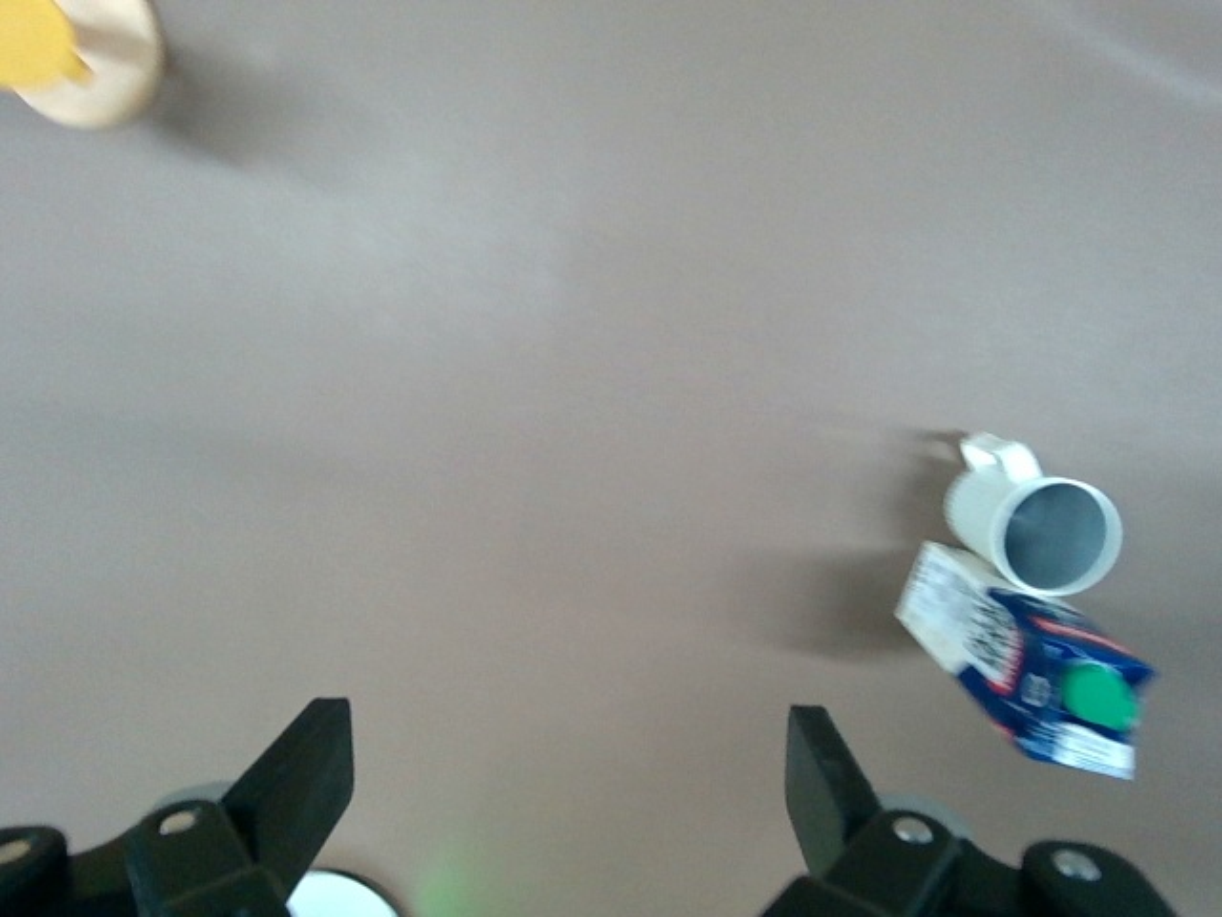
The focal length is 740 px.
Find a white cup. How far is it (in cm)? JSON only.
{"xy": [1051, 533], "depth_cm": 56.0}
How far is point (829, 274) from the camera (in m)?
0.58
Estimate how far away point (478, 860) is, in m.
0.69
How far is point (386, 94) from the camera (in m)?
0.58
